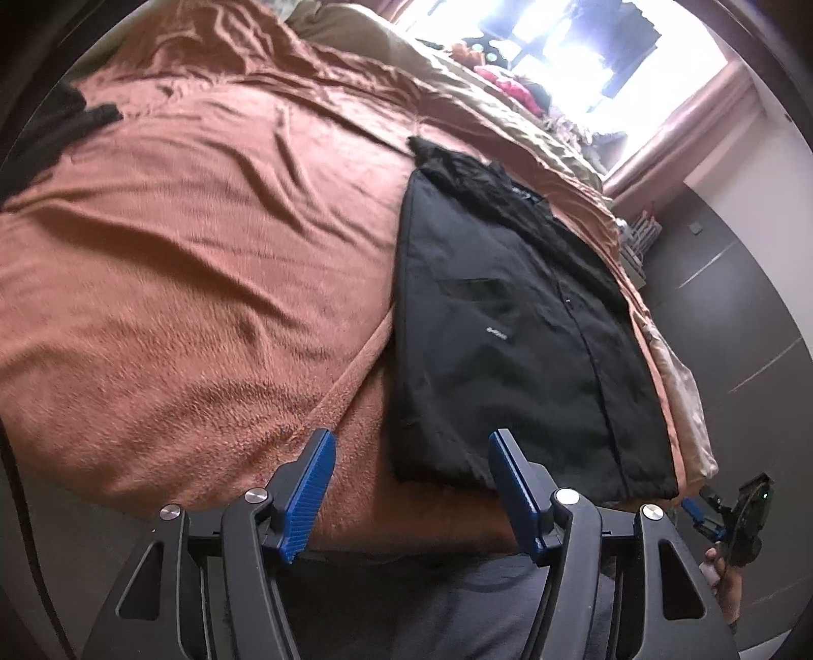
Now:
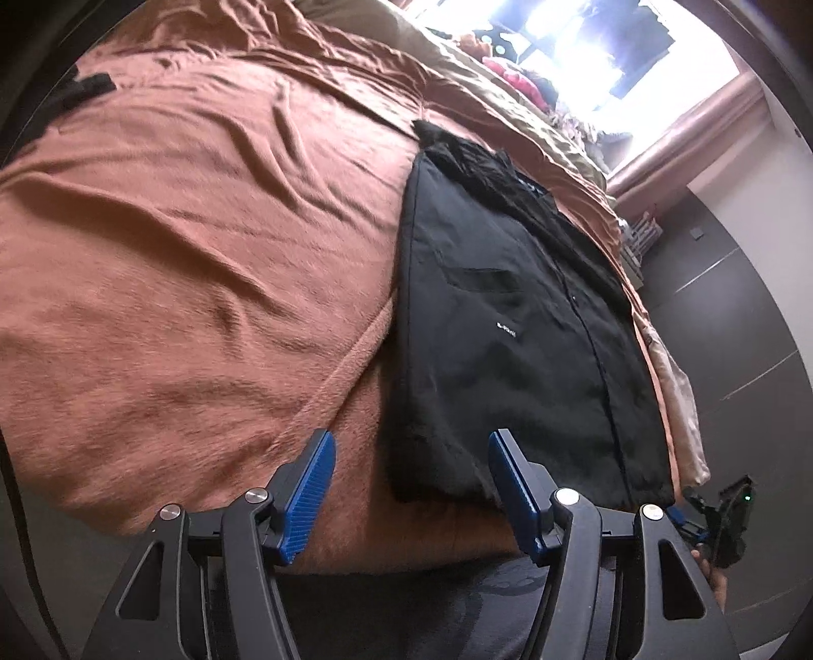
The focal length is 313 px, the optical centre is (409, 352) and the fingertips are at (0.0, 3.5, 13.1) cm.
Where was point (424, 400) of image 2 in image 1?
[420, 396]
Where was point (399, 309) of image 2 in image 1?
[397, 320]
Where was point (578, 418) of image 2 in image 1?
[573, 415]
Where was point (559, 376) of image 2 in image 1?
[552, 375]
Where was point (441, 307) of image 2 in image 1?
[436, 316]
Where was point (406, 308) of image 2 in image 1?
[403, 318]
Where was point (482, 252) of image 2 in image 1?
[475, 263]
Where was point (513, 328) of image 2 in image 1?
[504, 331]
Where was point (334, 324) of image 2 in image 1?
[341, 334]
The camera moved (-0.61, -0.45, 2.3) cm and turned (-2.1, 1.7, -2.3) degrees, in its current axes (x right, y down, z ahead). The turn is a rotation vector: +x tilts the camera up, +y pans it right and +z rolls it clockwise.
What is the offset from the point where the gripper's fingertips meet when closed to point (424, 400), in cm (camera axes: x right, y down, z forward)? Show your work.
In image 1: (420, 396)
Lens distortion: small
Corrected for the turn = (420, 396) rotated by (2.1, -1.7, 2.3) degrees = (409, 385)
Shift in x = 409 - 424 = -15 px
Pixels from centre = 409 - 409 = 0 px
Depth = (focal length × move right - pixels from centre × move ahead) / shift = (313 × (-0.61) - 0 × 2.3) / (-15) = (-190.93 - 0) / (-15) = -190.93 / (-15) = 12.7 cm
Right of the camera = (x - centre x) × depth / focal length = (424 - 409) × 12.7 / 313 = 0.6 cm
Down from the camera = (y - centre y) × depth / focal length = (400 - 352) × 12.7 / 313 = 1.9 cm
Offset = (right, down, depth) - fingertips = (0.6, 1.9, 12.7) - (0.0, 3.5, 13.1) = (0.6, -1.6, -0.4) cm
Is that point where the fingertips would close? maybe
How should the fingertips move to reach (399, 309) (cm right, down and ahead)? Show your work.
In image 1: (397, 320)
Lens distortion: too large to triangulate
Depth by eye ≈ 16.7 cm
Right of the camera = (x - centre x) × depth / focal length = (399 - 409) × 16.7 / 313 = -0.5 cm
Down from the camera = (y - centre y) × depth / focal length = (309 - 352) × 16.7 / 313 = -2.3 cm
Offset = (right, down, depth) - fingertips = (-0.5, -2.3, 16.7) - (0.0, 3.5, 13.1) = (-0.5, -5.8, 3.6) cm
Is that point where the fingertips would close? no
